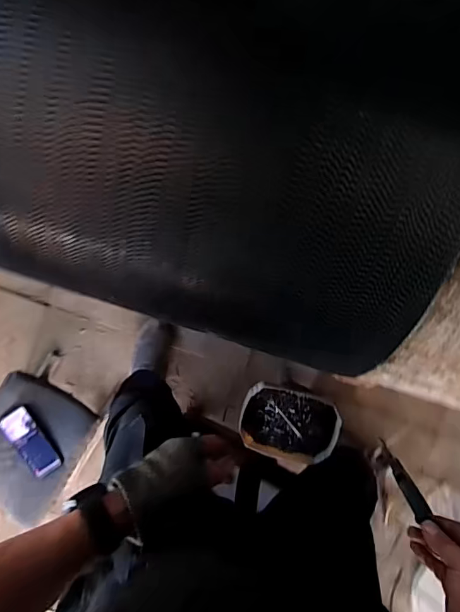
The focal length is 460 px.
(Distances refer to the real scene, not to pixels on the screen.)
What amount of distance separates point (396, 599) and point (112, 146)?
1398mm

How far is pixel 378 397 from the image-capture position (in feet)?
4.109

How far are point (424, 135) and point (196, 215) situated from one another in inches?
10.89

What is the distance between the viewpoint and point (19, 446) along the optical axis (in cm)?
104.9

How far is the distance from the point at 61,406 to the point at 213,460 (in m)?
0.659

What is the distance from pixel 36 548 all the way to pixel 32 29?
1.781 ft

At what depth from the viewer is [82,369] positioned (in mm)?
1304

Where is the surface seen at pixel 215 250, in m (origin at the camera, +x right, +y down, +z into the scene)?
(-0.020, -0.079, 0.655)

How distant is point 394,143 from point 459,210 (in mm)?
106

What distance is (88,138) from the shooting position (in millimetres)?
535

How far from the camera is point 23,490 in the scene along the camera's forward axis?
1.056 m

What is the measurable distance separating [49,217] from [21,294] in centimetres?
75.3

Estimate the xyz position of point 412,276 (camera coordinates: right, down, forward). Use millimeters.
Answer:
(224, -36, 564)

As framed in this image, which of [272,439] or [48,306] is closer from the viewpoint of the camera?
[272,439]

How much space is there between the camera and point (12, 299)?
1.285m

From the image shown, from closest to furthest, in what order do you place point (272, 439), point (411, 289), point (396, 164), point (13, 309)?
1. point (396, 164)
2. point (411, 289)
3. point (272, 439)
4. point (13, 309)

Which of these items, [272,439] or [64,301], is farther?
[64,301]

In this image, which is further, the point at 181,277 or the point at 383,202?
the point at 181,277

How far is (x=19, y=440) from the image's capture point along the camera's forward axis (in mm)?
1051

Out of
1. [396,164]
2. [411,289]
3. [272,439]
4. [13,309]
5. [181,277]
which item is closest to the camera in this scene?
[396,164]

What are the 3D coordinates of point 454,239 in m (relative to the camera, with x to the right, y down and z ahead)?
(0.263, -0.078, 0.539)

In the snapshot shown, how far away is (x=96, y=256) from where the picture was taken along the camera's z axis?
64.5cm

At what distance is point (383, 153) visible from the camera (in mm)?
521
